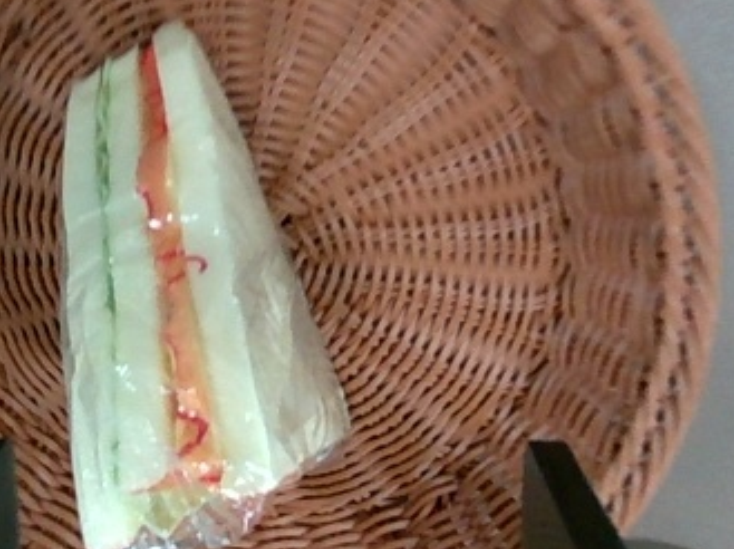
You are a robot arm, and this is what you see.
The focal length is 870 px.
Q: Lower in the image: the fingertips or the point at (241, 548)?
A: the point at (241, 548)
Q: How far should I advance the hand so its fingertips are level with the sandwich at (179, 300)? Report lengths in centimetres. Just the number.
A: 5.4
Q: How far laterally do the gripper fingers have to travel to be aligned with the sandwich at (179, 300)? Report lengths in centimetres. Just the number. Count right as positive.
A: -2.8
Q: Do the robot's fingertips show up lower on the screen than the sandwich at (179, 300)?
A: yes
